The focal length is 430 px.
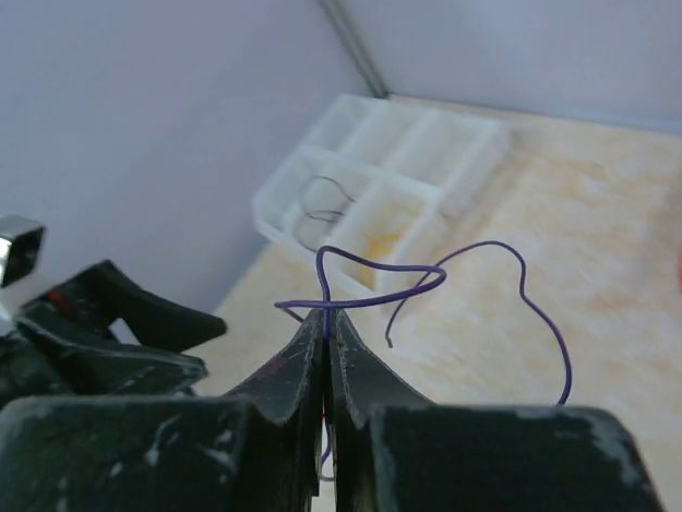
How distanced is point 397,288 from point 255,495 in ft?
1.912

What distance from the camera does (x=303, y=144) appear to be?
32.85 inches

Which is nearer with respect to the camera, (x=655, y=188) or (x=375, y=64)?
(x=655, y=188)

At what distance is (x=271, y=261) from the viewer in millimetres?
823

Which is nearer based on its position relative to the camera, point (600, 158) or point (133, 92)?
point (600, 158)

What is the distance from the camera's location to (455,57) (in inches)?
28.28

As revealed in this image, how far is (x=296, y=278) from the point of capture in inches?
30.09

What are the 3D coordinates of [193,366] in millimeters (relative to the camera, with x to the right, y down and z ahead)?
(-102, 76, 294)

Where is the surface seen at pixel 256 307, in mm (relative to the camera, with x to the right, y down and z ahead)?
(-153, 93, 776)

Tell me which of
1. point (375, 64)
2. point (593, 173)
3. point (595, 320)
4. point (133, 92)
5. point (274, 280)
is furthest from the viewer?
point (375, 64)

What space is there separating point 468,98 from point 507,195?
0.823 feet

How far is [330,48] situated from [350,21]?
0.063 metres

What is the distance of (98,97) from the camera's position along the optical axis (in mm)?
629

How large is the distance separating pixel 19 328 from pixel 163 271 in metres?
0.537

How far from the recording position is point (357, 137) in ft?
2.495

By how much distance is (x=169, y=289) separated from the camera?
0.811m

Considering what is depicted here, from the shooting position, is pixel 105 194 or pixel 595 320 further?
pixel 105 194

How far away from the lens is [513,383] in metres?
0.492

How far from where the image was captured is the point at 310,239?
773 mm

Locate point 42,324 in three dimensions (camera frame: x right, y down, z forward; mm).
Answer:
(-193, 44, 271)

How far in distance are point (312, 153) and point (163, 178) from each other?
26.9cm

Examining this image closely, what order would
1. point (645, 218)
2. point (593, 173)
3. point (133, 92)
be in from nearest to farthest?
point (645, 218) → point (593, 173) → point (133, 92)

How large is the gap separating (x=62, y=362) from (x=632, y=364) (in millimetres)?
518
